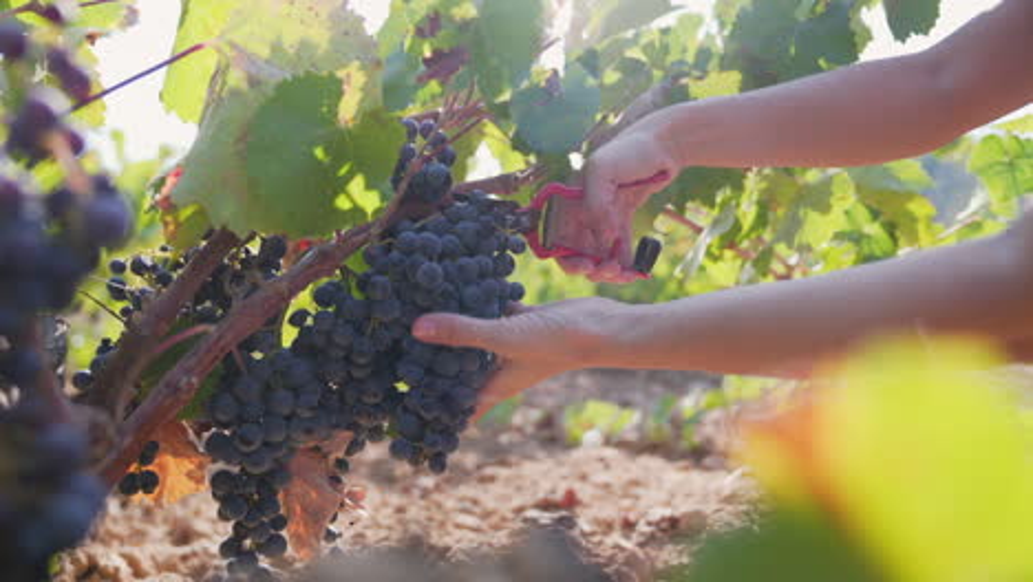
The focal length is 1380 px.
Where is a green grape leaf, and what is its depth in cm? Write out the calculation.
Position in the image: (224, 162)
Edge pixels: (219, 225), (224, 69)
Apparent size = √((224 - 219)² + (225 - 69)²) = 156 px
Actual size ≈ 9.8 cm
Depth = focal length · actual size / apparent size = 1380 · 9.8 / 156 = 86.7 cm
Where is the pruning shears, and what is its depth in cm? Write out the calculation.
Position in the image: (548, 221)
Edge pixels: (515, 214), (663, 245)
Apparent size = √((663 - 515)² + (245 - 214)²) = 151 px
Actual size ≈ 10.4 cm
Depth = focal length · actual size / apparent size = 1380 · 10.4 / 151 = 95.0 cm
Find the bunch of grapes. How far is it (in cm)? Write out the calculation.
Position in the image: (391, 307)
Edge pixels: (360, 448), (453, 153)
Apparent size = √((453 - 360)² + (448 - 153)²) = 309 px
Actual size ≈ 19.5 cm
Depth = focal length · actual size / apparent size = 1380 · 19.5 / 309 = 87.1 cm
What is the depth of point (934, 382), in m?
0.44
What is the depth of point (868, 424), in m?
0.45
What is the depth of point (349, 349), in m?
0.86
